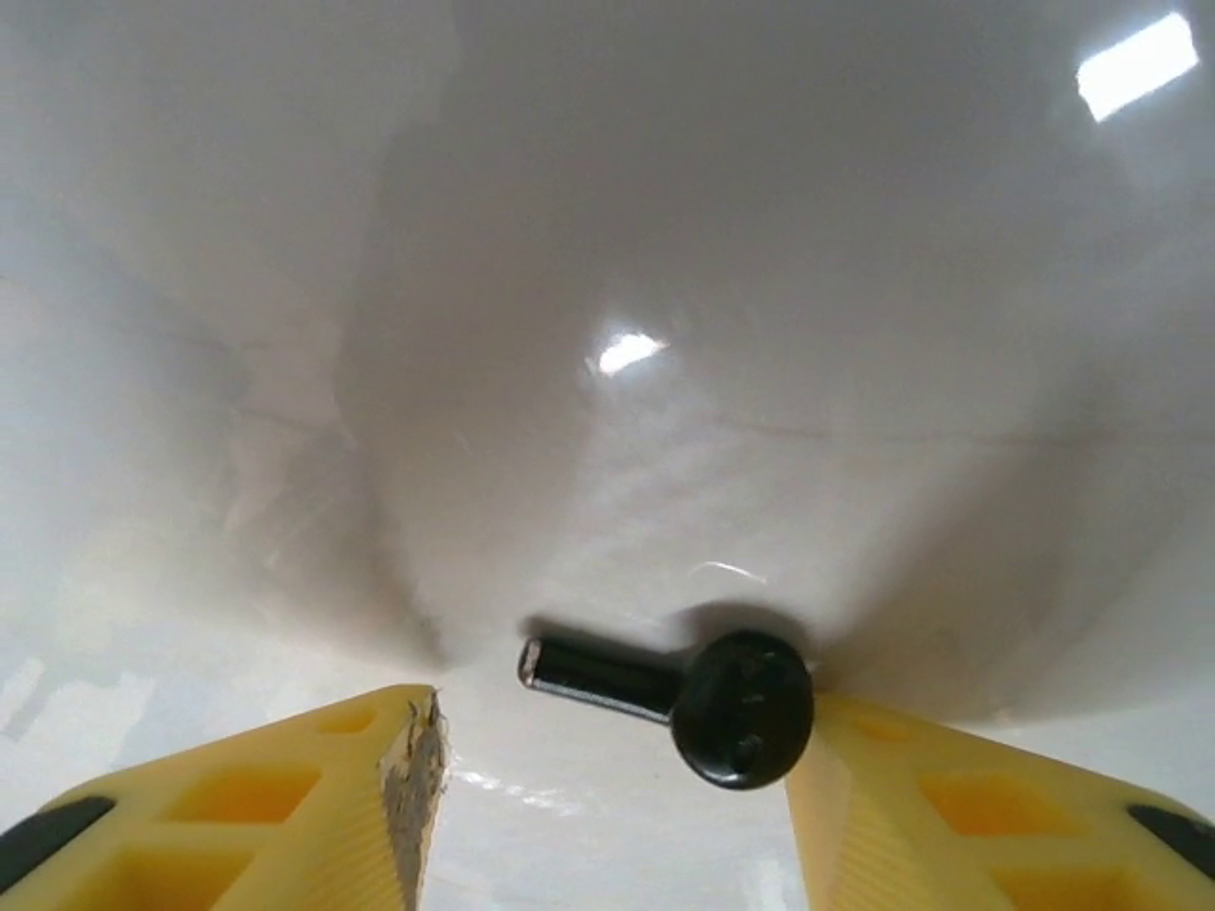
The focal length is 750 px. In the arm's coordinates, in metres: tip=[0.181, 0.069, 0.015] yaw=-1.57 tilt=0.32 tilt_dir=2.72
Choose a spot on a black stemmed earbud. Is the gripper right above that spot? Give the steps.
Black stemmed earbud: at (739, 706)
Going straight down, the gripper lands at: (618, 694)
Gap right in the picture ≈ 0.014 m
Gap up in the picture ≈ 0.016 m
Picture right, in the arm's axes = (cos(yaw), sin(yaw)) = (cos(-1.57), sin(-1.57)) = (0.001, -1.000)
Picture up, in the arm's axes = (-sin(yaw), cos(yaw)) = (1.000, 0.001)
Move = gap right × picture right + gap up × picture up = 0.014 × (0.001, -1.000) + 0.016 × (1.000, 0.001) = (0.016, -0.014) m
Goal = tip + move = (0.181, 0.069) + (0.016, -0.014) = (0.197, 0.055) m
Distance to move = √(0.016² + (-0.014)²) = 0.021 m
Lined up (within 0.02 m)? 0.021 ≥ 0.02, so no
